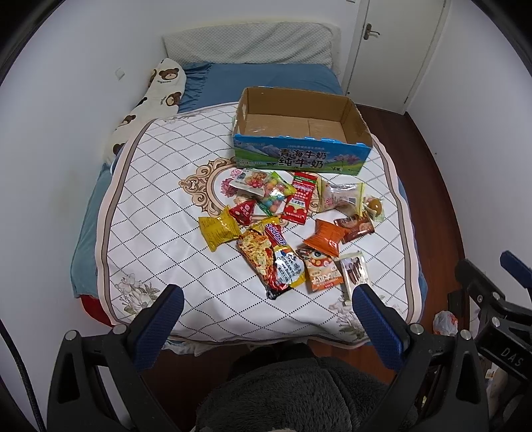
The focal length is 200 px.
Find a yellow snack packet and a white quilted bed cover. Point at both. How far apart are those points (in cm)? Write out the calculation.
Yellow snack packet: pixel (218, 230), depth ≈ 41.3 cm
White quilted bed cover: pixel (174, 173), depth ≈ 45.3 cm
Difference across the image ≈ 18.7 cm
Depth difference = 45.3 - 41.3 = 4.0 cm
Total distance = sqrt(difference across the image^2 + depth difference^2) = sqrt(18.7^2 + 4.0^2) = 19.1 cm
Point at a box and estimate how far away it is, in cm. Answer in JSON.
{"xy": [289, 129], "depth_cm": 50.7}
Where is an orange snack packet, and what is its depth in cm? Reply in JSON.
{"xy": [328, 236], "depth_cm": 41.4}
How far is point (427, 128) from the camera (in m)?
1.503
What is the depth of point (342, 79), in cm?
151.7
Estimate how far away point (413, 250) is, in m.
0.397
